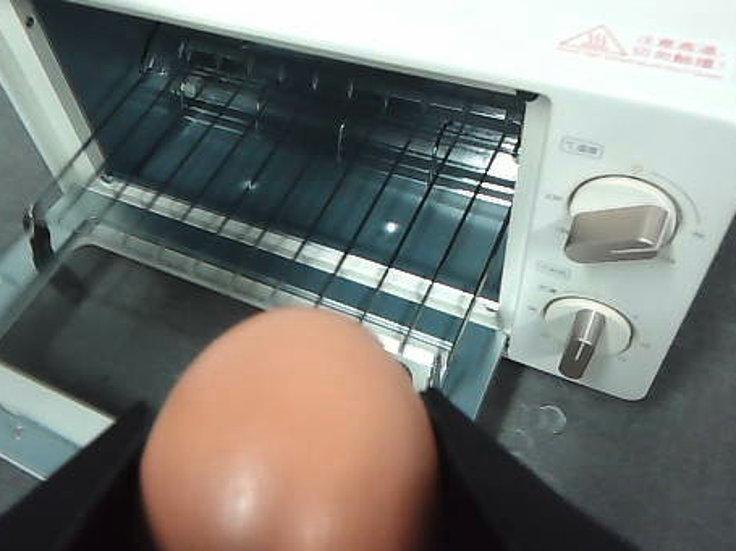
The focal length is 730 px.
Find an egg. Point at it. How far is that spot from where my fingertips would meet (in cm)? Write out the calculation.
Where the fingertips would meet: at (287, 418), depth ≈ 12.3 cm
Egg: at (288, 467), depth ≈ 8.8 cm
Ahead = object depth − fingertip depth = 8.8 − 12.3 = -3.5 cm
Right of the fingertips ≈ 0.0 cm
Down from the fingertips ≈ -0.3 cm
Distance = √(ahead² + right² + down²) = √((-3.5)² + 0.0² + (-0.3)²) = 3.5 cm
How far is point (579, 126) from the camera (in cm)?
24.7
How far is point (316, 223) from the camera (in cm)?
44.2
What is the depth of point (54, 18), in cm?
39.7
